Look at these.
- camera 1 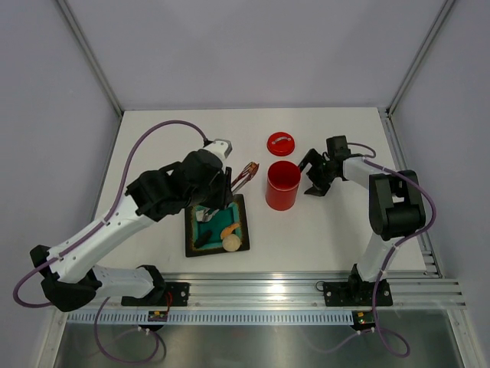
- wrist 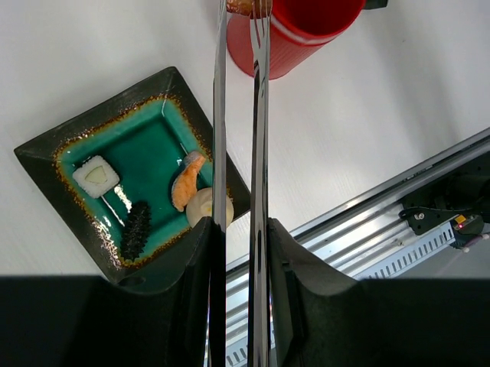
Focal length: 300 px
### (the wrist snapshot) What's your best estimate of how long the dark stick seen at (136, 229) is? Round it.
7 centimeters.

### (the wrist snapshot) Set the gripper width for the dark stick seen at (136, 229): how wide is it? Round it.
3 centimeters.

